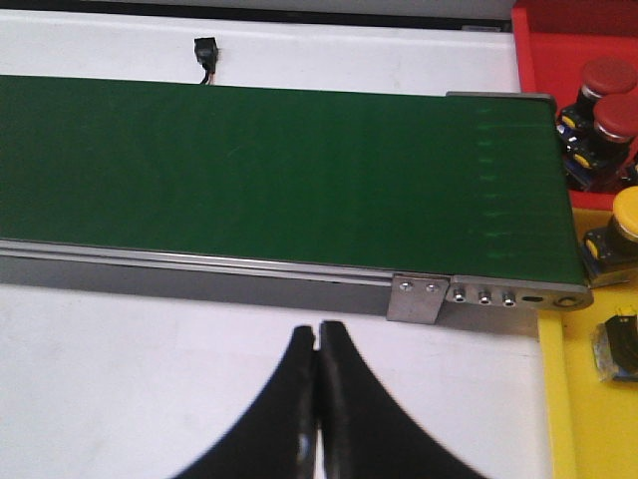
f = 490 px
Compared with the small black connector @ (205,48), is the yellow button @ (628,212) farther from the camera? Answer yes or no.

no

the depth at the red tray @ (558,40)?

48.8 centimetres

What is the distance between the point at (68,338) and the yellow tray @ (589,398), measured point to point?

35.4 centimetres

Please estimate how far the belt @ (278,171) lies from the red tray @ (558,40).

33.9 centimetres

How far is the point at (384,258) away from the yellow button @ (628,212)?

14.9 centimetres

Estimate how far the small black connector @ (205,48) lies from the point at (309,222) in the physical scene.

26.9 centimetres

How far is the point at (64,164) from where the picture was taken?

34.9 centimetres

